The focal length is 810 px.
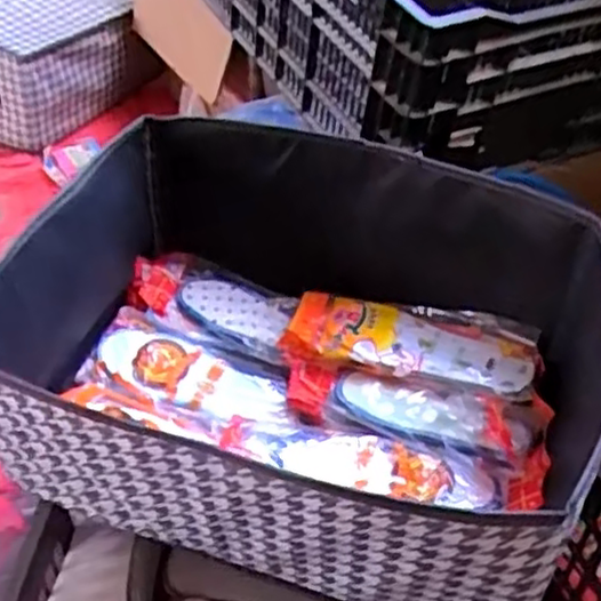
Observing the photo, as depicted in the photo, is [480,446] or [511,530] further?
[480,446]

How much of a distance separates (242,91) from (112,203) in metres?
0.68

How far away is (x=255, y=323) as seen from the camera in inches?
30.19

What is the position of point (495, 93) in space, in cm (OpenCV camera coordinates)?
(20.6, -21.8, 87.5)

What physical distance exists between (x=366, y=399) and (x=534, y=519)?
0.28 m

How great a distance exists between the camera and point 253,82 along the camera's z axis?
1.30 m

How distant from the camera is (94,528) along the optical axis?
26.30 inches

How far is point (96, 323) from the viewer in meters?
0.72

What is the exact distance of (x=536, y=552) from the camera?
442 mm

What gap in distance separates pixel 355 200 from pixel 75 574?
391 millimetres

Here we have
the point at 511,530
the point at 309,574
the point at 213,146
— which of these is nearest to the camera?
the point at 511,530

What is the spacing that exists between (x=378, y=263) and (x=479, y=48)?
0.24 metres

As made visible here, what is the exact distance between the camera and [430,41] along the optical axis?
76.2 centimetres

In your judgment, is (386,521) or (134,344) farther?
(134,344)

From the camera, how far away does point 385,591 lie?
53.2cm

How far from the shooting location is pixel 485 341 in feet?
2.35

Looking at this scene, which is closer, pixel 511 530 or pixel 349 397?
pixel 511 530

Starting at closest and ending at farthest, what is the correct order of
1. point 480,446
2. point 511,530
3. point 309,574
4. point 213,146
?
1. point 511,530
2. point 309,574
3. point 480,446
4. point 213,146

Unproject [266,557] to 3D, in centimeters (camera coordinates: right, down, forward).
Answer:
(-2.3, 17.9, 55.4)

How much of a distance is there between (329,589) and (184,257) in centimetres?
36.1

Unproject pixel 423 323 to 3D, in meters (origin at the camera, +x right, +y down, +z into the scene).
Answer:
(0.111, 0.022, 0.735)

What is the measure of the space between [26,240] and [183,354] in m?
0.18

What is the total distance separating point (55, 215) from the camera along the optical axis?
62.3 centimetres
